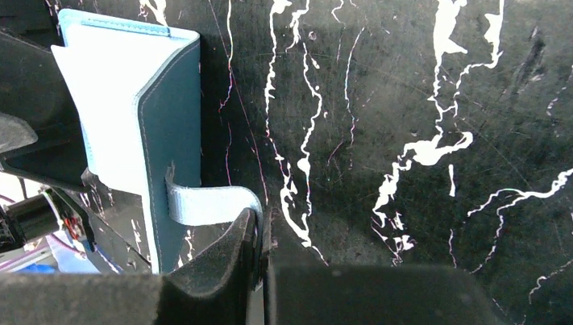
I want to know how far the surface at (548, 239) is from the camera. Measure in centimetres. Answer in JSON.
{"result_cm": 10.4}

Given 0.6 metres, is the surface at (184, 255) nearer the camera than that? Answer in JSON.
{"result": true}

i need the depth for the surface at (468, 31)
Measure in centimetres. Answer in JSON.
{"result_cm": 10.0}

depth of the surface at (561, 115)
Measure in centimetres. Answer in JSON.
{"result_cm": 9.3}

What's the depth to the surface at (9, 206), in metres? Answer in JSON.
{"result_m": 0.475}

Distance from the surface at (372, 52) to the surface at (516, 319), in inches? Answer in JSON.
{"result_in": 4.1}

